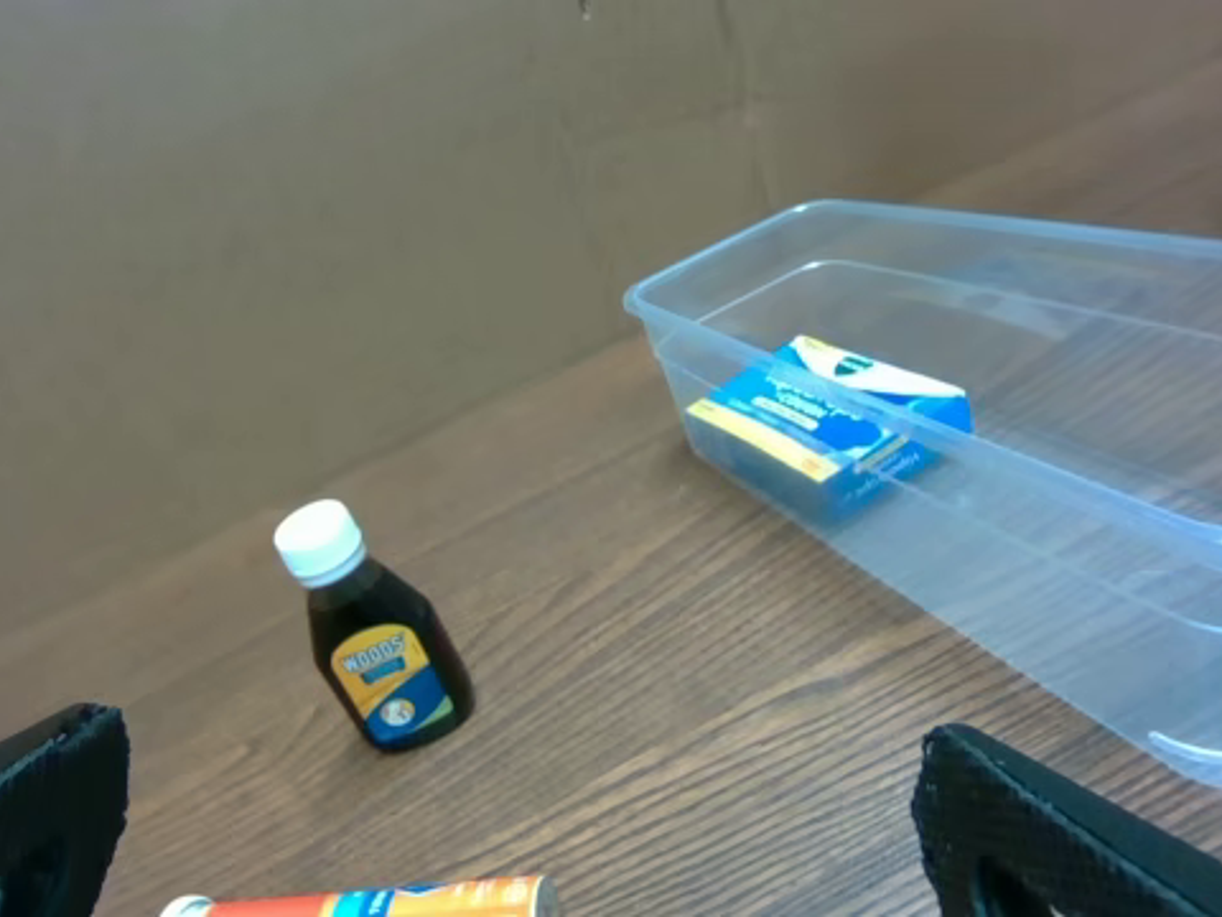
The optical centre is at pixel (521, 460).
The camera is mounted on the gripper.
Query: so where's the bottle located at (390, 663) relative to the camera? x, y, z please, in inches, axes x right, y down, z forward.
Result: (-2.0, 3.1, 12.8)
